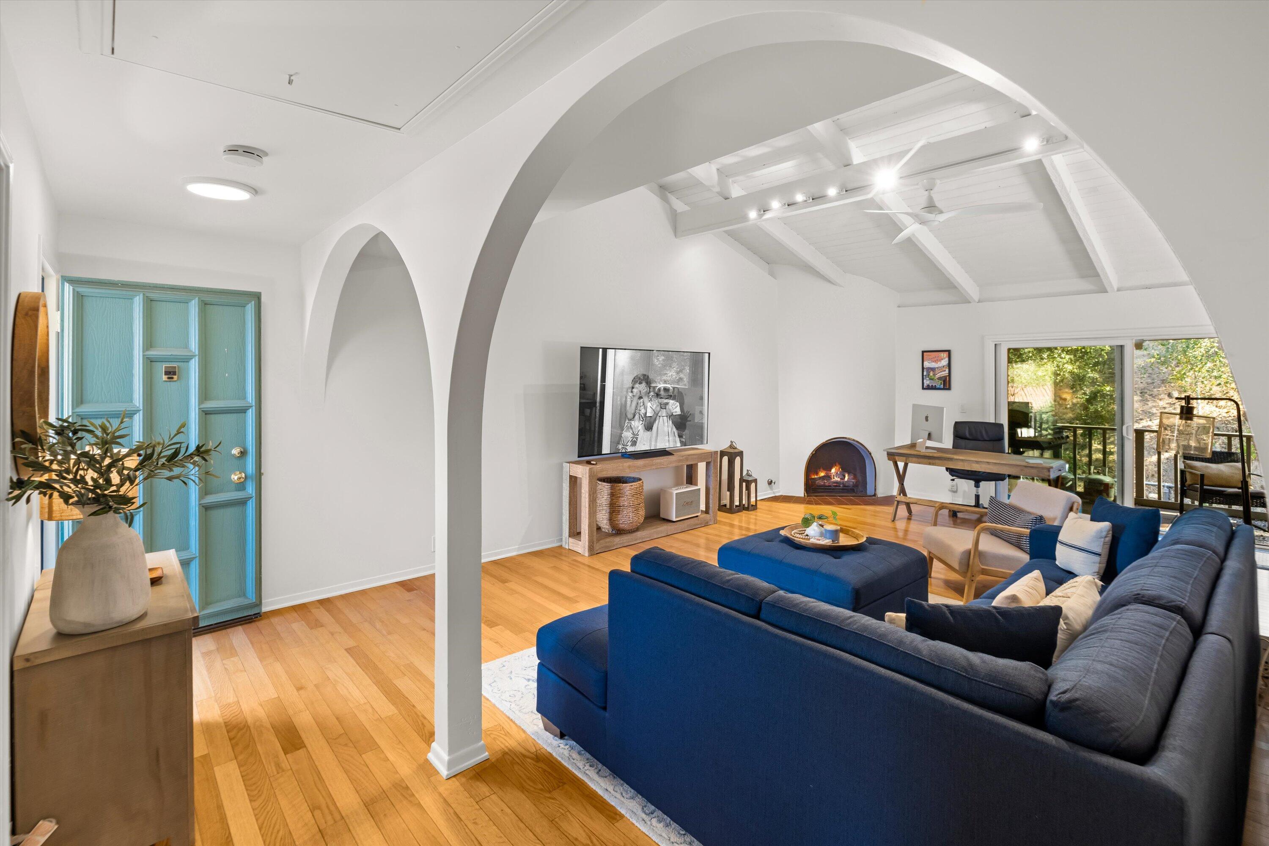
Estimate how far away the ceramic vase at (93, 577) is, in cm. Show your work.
Endpoints: (90, 505), (90, 633)
Actual span ≈ 35.8 cm
Span in pixels = 633 - 505 = 128 px
Focal length ≈ 610 px
Depth = focal length * actual span / span in pixels = 610 * 35.8 / 128 = 170.6 cm
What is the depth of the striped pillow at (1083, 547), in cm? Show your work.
Endpoints: (1088, 519), (1078, 575)
Actual span ≈ 27.8 cm
Span in pixels = sqrt((1088 - 1078)^2 + (575 - 519)^2) = 57 px
Depth = focal length * actual span / span in pixels = 610 * 27.8 / 57 = 297.5 cm
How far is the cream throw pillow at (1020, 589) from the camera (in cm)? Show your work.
Endpoints: (993, 605), (1041, 573)
Actual span ≈ 19.8 cm
Span in pixels = sqrt((1041 - 993)^2 + (605 - 573)^2) = 58 px
Depth = focal length * actual span / span in pixels = 610 * 19.8 / 58 = 208.2 cm
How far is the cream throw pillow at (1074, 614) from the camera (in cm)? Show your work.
Endpoints: (1093, 576), (1053, 662)
Actual span ≈ 28.8 cm
Span in pixels = sqrt((1093 - 1053)^2 + (662 - 576)^2) = 95 px
Depth = focal length * actual span / span in pixels = 610 * 28.8 / 95 = 184.9 cm
